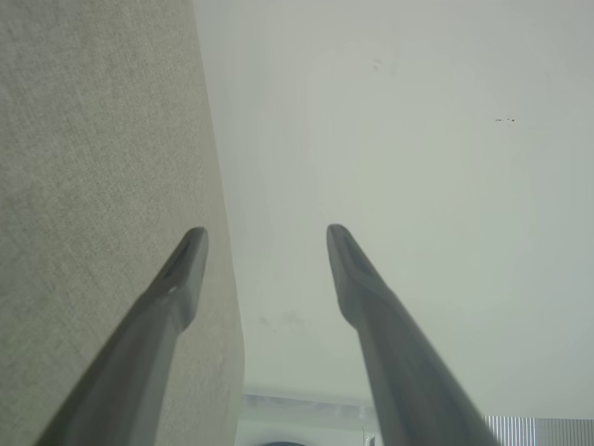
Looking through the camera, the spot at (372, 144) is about 62 centimeters away.
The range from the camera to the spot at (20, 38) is 11 centimeters.
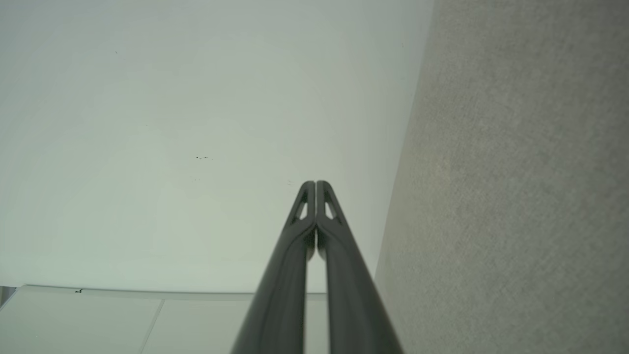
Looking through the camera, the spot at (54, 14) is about 48 centimeters away.
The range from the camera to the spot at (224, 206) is 71 centimeters.
